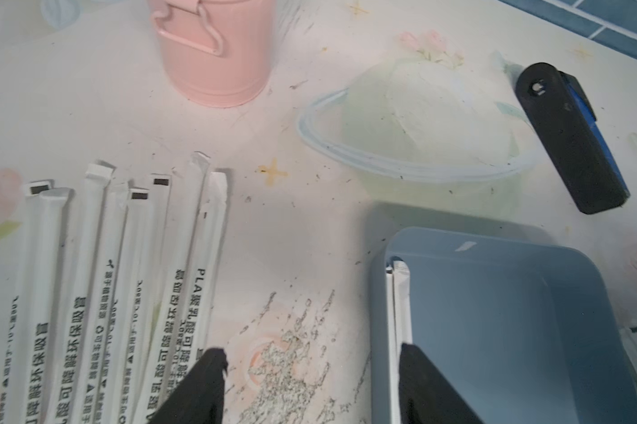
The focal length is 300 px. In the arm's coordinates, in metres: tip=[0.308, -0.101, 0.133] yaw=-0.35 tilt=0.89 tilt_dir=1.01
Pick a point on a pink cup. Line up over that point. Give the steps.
Pink cup: at (216, 32)
Where the gripper would land: (265, 331)
Error right in the picture: about -0.048 m
Error up in the picture: about 0.160 m
Picture right, in the arm's axes = (cos(yaw), sin(yaw)) = (cos(-0.35), sin(-0.35)) = (0.939, -0.343)
Picture up, in the arm's axes = (-sin(yaw), cos(yaw)) = (0.343, 0.939)
Move = error right * picture right + error up * picture up = -0.048 * (0.939, -0.343) + 0.160 * (0.343, 0.939) = (0.010, 0.167) m
Target = tip + move = (0.308, -0.101) + (0.010, 0.167) = (0.318, 0.066) m
Distance to move = sqrt(0.010^2 + 0.167^2) = 0.167 m
Lined up before the move (within 0.02 m)? 0.167 >= 0.02, so no
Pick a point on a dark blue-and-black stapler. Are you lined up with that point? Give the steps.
Dark blue-and-black stapler: at (570, 139)
Where the gripper would land: (265, 331)
Error right in the picture: about 0.303 m
Error up in the picture: about 0.166 m
Picture right, in the arm's axes = (cos(yaw), sin(yaw)) = (cos(-0.35), sin(-0.35)) = (0.939, -0.343)
Picture up, in the arm's axes = (-sin(yaw), cos(yaw)) = (0.343, 0.939)
Move = error right * picture right + error up * picture up = 0.303 * (0.939, -0.343) + 0.166 * (0.343, 0.939) = (0.341, 0.052) m
Target = tip + move = (0.308, -0.101) + (0.341, 0.052) = (0.649, -0.049) m
Distance to move = sqrt(0.341^2 + 0.052^2) = 0.345 m
Lined up (within 0.02 m)? 0.345 >= 0.02, so no
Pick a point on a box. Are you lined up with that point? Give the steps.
Box: at (495, 311)
Where the gripper would land: (265, 331)
Error right in the picture: about 0.189 m
Error up in the picture: about 0.011 m
Picture right, in the arm's axes = (cos(yaw), sin(yaw)) = (cos(-0.35), sin(-0.35)) = (0.939, -0.343)
Picture up, in the arm's axes = (-sin(yaw), cos(yaw)) = (0.343, 0.939)
Move = error right * picture right + error up * picture up = 0.189 * (0.939, -0.343) + 0.011 * (0.343, 0.939) = (0.181, -0.054) m
Target = tip + move = (0.308, -0.101) + (0.181, -0.054) = (0.489, -0.155) m
Distance to move = sqrt(0.181^2 + (-0.054)^2) = 0.189 m
Lined up (within 0.02 m)? 0.189 >= 0.02, so no
